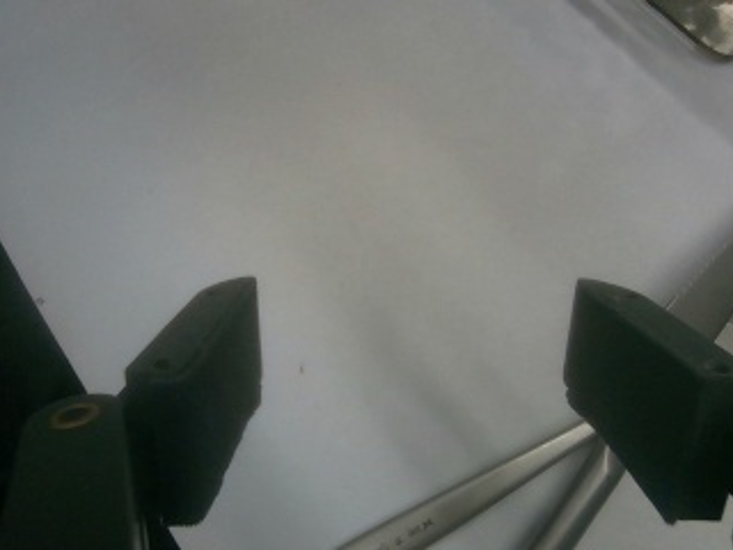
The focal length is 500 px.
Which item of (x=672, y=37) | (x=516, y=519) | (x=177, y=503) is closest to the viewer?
(x=177, y=503)

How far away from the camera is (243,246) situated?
0.597ft

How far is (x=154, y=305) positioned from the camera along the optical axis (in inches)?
6.94

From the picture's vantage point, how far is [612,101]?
19.6cm

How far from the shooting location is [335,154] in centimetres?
19.1

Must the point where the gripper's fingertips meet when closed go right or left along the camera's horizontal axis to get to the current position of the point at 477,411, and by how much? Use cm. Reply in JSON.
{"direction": "right", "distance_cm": 2.8}

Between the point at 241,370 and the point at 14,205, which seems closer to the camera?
the point at 241,370

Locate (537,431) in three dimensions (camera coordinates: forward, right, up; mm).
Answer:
(163, 56, -52)

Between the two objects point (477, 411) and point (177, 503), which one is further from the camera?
point (477, 411)

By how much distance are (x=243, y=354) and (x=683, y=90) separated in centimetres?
20.3

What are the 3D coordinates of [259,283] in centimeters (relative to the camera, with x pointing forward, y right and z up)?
(17.8, -3.8, -0.3)

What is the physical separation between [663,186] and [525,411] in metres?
0.100

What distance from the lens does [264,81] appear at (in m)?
0.201

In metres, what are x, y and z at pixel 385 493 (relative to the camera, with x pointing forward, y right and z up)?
(0.159, 0.006, -0.070)

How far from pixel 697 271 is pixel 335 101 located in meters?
0.149

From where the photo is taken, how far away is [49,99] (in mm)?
200

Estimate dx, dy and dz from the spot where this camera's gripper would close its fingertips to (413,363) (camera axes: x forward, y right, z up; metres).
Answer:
(0.057, 0.007, -0.023)

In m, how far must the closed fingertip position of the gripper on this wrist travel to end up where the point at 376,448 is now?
0.071

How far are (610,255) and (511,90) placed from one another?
0.076 m

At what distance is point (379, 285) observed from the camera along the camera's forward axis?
0.582 feet

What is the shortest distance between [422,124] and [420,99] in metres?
0.011

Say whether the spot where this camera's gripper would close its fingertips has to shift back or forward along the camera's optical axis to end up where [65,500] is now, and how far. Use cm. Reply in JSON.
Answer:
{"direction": "back", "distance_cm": 6.0}

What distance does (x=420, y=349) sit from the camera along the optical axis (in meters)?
0.171

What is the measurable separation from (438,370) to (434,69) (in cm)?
12.0

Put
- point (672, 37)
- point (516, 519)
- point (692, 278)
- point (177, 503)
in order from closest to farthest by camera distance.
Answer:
point (177, 503), point (516, 519), point (692, 278), point (672, 37)

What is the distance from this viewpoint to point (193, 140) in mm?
194
